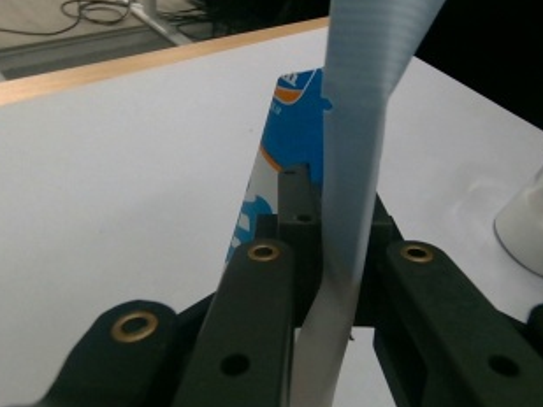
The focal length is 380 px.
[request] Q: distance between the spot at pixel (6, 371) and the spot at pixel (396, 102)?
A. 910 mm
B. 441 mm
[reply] B. 441 mm
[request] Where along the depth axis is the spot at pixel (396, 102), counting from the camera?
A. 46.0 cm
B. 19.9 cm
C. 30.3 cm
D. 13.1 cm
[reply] A. 46.0 cm
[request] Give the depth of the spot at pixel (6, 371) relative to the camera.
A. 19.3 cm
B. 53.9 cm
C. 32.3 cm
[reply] A. 19.3 cm
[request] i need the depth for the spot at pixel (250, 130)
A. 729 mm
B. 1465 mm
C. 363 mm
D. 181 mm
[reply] C. 363 mm
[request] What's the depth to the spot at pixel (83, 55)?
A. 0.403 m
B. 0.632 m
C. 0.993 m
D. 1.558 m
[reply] D. 1.558 m
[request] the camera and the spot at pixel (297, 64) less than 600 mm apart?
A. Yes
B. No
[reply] A. Yes
